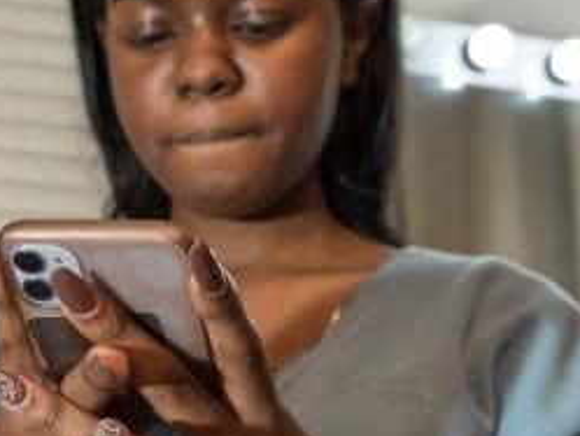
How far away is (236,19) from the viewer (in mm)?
632

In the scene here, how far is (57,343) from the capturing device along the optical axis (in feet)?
1.46

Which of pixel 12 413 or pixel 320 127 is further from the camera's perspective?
pixel 320 127

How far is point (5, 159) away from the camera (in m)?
1.45

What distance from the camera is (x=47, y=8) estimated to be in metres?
1.51

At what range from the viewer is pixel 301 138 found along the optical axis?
66 cm

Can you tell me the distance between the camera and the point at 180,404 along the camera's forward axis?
1.38ft

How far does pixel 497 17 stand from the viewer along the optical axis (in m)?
1.78

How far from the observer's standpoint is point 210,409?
0.43 meters

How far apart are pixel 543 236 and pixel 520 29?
315 millimetres

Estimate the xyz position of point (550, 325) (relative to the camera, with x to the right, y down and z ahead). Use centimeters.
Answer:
(13, 6, 65)

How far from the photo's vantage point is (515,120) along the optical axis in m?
1.73

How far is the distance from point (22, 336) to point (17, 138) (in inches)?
41.6

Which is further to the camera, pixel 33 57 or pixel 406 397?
pixel 33 57

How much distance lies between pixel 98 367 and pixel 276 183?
0.27 meters

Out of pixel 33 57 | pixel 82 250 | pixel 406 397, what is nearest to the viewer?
pixel 82 250

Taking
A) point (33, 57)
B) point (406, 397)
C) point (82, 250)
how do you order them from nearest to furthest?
1. point (82, 250)
2. point (406, 397)
3. point (33, 57)

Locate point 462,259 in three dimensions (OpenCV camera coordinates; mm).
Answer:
(94, 23, 688)

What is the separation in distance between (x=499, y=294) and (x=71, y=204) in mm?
905

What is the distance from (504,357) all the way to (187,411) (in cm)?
26

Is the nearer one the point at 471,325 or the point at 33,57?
the point at 471,325

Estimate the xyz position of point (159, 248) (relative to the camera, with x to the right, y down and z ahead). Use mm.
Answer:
(-44, 10, 415)

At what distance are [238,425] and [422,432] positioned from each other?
0.60 feet
